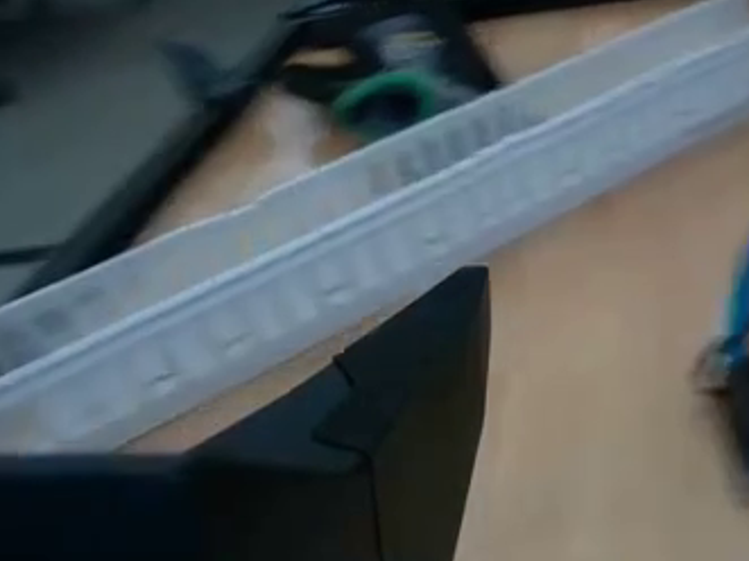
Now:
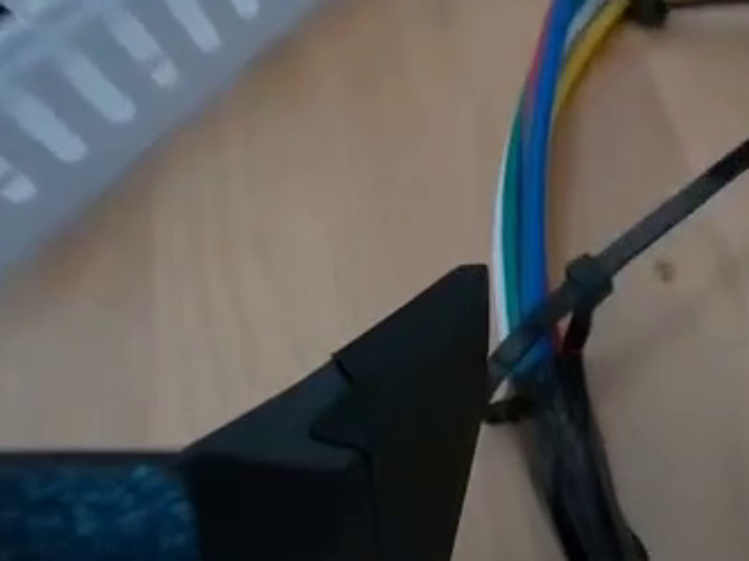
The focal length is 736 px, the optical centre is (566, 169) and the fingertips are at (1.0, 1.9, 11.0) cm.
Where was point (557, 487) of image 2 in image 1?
out of view
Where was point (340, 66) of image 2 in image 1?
[634, 213]
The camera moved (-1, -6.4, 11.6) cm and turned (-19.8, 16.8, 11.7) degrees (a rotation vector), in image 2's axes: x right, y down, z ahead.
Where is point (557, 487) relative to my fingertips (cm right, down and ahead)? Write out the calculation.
Same point in image 1: out of view, so can't triangulate
Depth ≈ 13.5 cm
Right of the camera = (x − centre x) × depth / focal length = (557 − 566) × 13.5 / 736 = -0.2 cm
Down from the camera = (y − centre y) × depth / focal length = (487 − 169) × 13.5 / 736 = 5.8 cm
Offset = (right, down, depth) − fingertips = (-0.2, 5.8, 13.5) − (1.0, 1.9, 11.0) = (-1.2, 3.9, 2.5) cm
Is that point where the fingertips would close? no
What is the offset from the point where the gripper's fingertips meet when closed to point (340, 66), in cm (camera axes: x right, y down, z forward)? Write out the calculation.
Same point in image 1: (634, 213)
Lens distortion: small
With the camera's turn undone = (634, 213) rotated by (19.8, -16.8, -11.7) degrees = (394, -41)
Disparity in y = -41 − 66 = -107 px
Pixels from centre = -41 − 169 = -210 px
Depth = (focal length × move down − pixels from centre × move ahead) / disparity = (736 × (-6.4) − (-210) × 11.6) / (-107) = (-4710.4 − (-2436)) / (-107) = -2274.4 / (-107) = 21.3 cm
Right of the camera = (x − centre x) × depth / focal length = (340 − 566) × 21.3 / 736 = -6.5 cm
Down from the camera = (y − centre y) × depth / focal length = (66 − 169) × 21.3 / 736 = -3.0 cm
Offset = (right, down, depth) − fingertips = (-6.5, -3.0, 21.3) − (1.0, 1.9, 11.0) = (-7.5, -4.9, 10.3) cm
Is that point where the fingertips would close? no
